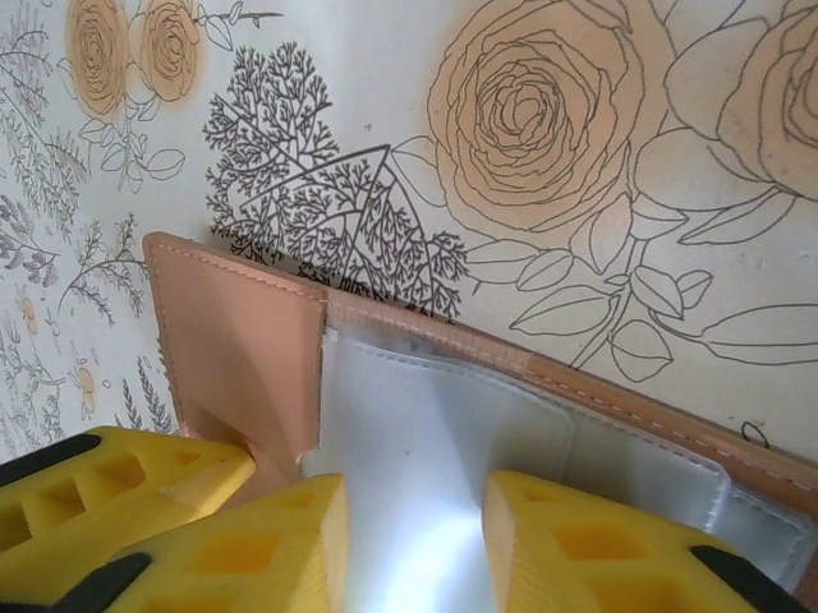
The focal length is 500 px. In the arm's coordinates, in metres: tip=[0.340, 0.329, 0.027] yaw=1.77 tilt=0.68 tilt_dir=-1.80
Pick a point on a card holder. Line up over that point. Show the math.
Card holder: at (243, 332)
Where the gripper would land: (443, 477)
Error right in the picture ≈ -0.053 m
Error up in the picture ≈ 0.024 m
Picture right, in the arm's axes = (cos(yaw), sin(yaw)) = (cos(1.77), sin(1.77)) = (-0.198, 0.980)
Picture up, in the arm's axes = (-sin(yaw), cos(yaw)) = (-0.980, -0.198)
Move = error right * picture right + error up * picture up = -0.053 * (-0.198, 0.980) + 0.024 * (-0.980, -0.198) = (-0.013, -0.057) m
Target = tip + move = (0.340, 0.329) + (-0.013, -0.057) = (0.327, 0.272) m
Distance to move = sqrt((-0.013)^2 + (-0.057)^2) = 0.058 m
Lined up before the move (within 0.02 m)? 0.058 >= 0.02, so no
